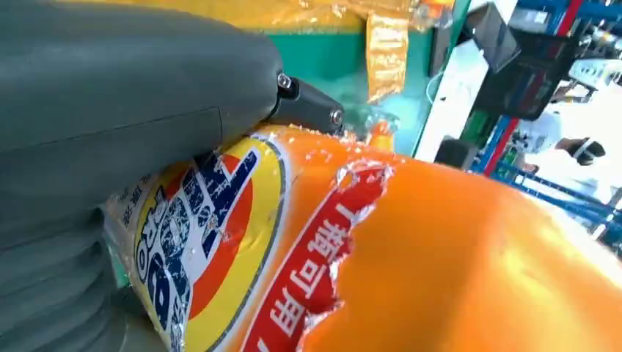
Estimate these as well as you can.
point 293,67 behind point 276,15 (depth): 0.05m
Euclidean distance point 293,67 to point 348,120: 0.16m
camera depth of point 348,120: 0.50m
